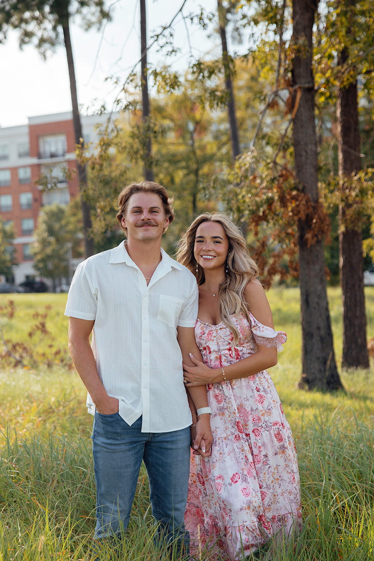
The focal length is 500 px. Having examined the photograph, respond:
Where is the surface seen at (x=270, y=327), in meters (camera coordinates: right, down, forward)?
(0.51, 0.29, 3.00)

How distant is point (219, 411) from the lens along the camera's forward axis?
9.72ft

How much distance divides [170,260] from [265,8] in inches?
222

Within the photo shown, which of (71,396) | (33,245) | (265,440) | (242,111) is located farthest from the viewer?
(33,245)

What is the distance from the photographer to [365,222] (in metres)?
8.93

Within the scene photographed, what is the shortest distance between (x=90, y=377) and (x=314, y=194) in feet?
17.4

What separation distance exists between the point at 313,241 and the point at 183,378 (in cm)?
450

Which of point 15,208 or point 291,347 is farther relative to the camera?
point 15,208

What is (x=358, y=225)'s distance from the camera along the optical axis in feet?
27.5

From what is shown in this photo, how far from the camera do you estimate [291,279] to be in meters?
25.2

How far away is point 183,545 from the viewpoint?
2.73 meters

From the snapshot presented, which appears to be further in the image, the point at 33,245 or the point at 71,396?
the point at 33,245

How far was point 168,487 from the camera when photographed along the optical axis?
272 centimetres

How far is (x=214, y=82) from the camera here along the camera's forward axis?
15.9 metres

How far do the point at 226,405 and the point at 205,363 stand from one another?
282mm

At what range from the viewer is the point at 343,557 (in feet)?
8.28

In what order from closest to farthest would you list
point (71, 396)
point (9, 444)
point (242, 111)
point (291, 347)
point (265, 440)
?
point (265, 440) → point (9, 444) → point (71, 396) → point (291, 347) → point (242, 111)

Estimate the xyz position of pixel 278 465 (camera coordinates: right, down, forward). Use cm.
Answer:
(56, 112, 299)

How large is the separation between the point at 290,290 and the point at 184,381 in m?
22.3

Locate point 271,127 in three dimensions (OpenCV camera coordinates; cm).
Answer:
(376, -678, 2224)

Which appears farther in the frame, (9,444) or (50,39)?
(50,39)

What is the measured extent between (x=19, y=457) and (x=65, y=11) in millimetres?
9282

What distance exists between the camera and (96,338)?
8.81ft
